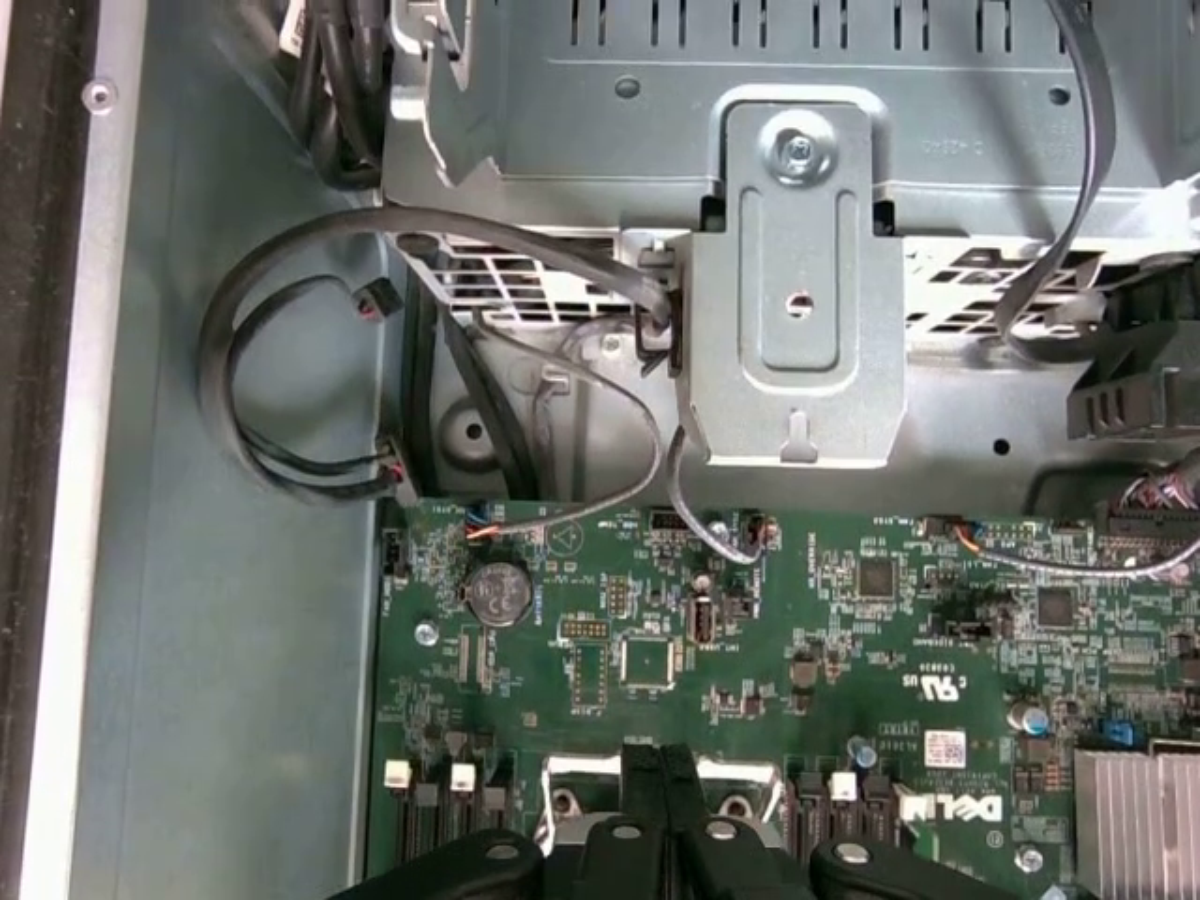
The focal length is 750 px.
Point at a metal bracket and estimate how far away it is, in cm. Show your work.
Pixel: (794, 310)
Edges: (791, 105), (791, 464)
Apparent size = 464 − 105 = 359 px
True size ≈ 8.4 cm
Depth = focal length × true size ÷ apparent size = 750 × 8.4 ÷ 359 = 17.5 cm
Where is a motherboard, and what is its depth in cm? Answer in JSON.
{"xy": [876, 683], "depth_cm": 23.9}
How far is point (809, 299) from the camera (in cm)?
16.6
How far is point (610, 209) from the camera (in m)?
0.17
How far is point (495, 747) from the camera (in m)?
0.24
